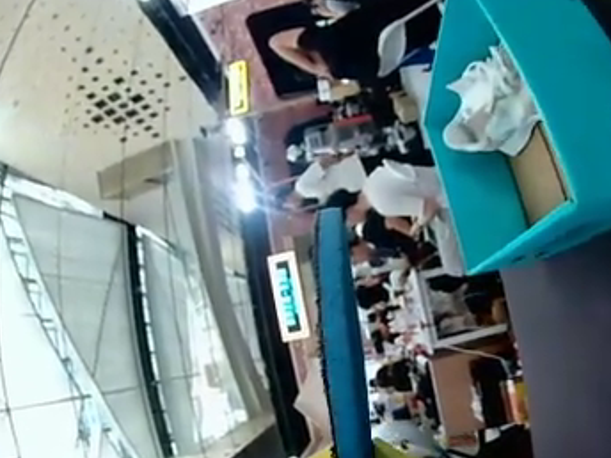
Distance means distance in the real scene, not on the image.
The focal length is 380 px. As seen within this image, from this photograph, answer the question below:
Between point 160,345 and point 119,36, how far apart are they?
203.52 inches

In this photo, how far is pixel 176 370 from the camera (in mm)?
6105

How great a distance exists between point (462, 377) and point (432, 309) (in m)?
0.54

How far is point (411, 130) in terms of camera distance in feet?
14.69

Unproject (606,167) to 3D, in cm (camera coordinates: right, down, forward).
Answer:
(23.1, -6.3, 22.4)

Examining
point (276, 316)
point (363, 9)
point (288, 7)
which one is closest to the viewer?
point (363, 9)

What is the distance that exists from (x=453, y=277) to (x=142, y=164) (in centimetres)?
569.4

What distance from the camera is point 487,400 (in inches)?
79.86

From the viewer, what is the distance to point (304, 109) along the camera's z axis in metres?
6.55

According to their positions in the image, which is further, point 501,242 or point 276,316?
point 276,316

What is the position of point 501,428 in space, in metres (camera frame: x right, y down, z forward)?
(1.499, 1.504, 2.285)

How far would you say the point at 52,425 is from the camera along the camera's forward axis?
345.4cm

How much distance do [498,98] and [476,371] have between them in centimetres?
232.0

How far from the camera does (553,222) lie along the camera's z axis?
0.27 meters

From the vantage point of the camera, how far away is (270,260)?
7.28 meters

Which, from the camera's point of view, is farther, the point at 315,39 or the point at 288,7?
the point at 288,7

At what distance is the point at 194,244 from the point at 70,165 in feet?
9.12

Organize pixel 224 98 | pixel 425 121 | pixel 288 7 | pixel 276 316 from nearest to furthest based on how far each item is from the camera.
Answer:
1. pixel 425 121
2. pixel 288 7
3. pixel 224 98
4. pixel 276 316

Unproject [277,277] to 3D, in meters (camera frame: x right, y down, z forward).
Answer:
(-0.540, 0.939, 7.250)

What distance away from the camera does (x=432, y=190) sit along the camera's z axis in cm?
211.5

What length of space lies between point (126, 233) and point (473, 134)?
6.80m

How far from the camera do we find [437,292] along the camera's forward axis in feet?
8.95
